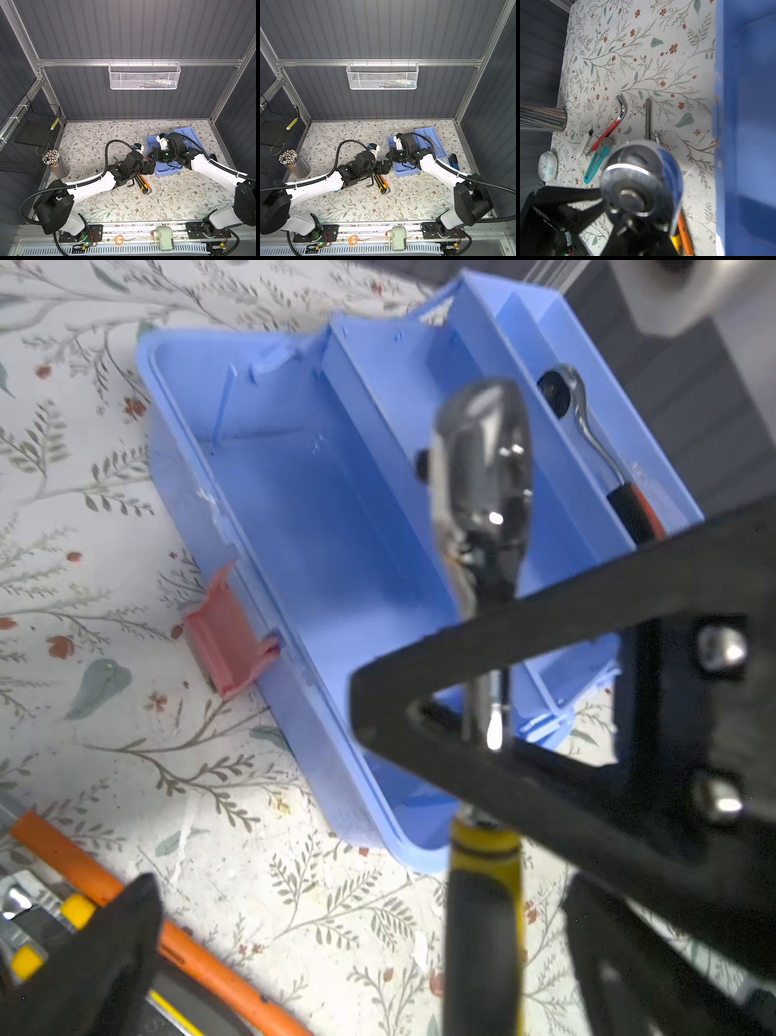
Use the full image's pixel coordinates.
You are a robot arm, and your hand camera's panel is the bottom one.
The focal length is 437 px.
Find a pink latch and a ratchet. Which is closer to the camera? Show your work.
Pink latch: at (229, 647), depth ≈ 22.5 cm
Ratchet: at (481, 481), depth ≈ 8.4 cm
Comparison: 8.4 < 22.5
Answer: ratchet
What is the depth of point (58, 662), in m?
0.207
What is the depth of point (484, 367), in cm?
26.7
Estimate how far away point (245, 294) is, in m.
0.354
